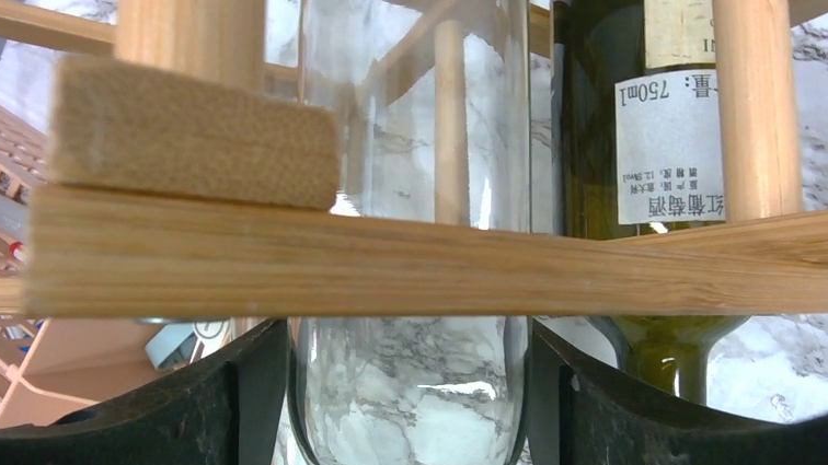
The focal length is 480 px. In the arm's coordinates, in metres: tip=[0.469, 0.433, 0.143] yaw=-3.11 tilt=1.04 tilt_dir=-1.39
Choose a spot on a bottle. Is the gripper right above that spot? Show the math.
Bottle: at (634, 73)
Where the gripper would land: (403, 325)
Offset right in the image ≈ 0.073 m
Offset up in the image ≈ 0.077 m
Image right, in the arm's axes = (cos(yaw), sin(yaw)) = (cos(-3.11), sin(-3.11)) = (-1.000, -0.032)
Image up, in the arm's axes = (-sin(yaw), cos(yaw)) = (0.032, -1.000)
Move = offset right * image right + offset up * image up = 0.073 * (-1.000, -0.032) + 0.077 * (0.032, -1.000) = (-0.071, -0.079) m
New position = tip + move = (0.469, 0.433) + (-0.071, -0.079) = (0.398, 0.354) m
Distance to move = sqrt((-0.071)^2 + (-0.079)^2) = 0.106 m
Lined up (within 0.02 m)? 0.106 >= 0.02, so no
